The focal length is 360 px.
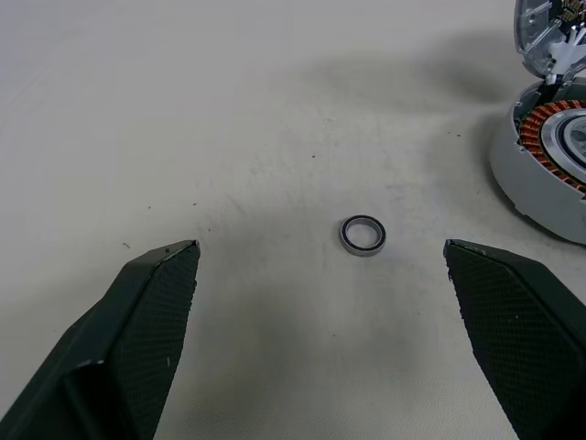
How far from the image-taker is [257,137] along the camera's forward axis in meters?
0.193

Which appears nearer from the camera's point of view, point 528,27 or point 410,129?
point 528,27

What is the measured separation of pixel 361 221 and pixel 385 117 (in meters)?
0.076

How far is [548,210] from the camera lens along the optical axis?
0.497 feet

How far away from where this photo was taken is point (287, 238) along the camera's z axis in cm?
15.7

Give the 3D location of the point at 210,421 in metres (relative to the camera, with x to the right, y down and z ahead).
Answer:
(-0.026, 0.062, 0.112)

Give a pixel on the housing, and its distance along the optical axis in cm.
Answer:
(549, 156), 15.9 cm

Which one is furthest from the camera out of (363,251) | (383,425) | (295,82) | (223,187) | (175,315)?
(295,82)

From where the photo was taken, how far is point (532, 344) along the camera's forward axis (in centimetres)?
6.7

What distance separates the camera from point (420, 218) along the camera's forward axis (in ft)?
0.536

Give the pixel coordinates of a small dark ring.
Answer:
[363, 235]

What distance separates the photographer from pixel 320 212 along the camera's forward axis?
165mm

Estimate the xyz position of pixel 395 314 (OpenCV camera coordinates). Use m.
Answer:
(0.039, 0.035, 0.137)

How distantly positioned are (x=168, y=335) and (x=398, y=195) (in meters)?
0.126

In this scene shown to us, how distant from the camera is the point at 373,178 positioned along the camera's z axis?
0.178 metres

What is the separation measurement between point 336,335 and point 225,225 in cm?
6.7

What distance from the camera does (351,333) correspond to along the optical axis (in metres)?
0.133

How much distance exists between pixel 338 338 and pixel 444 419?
0.137 feet

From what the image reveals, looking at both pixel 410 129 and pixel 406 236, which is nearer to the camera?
pixel 406 236
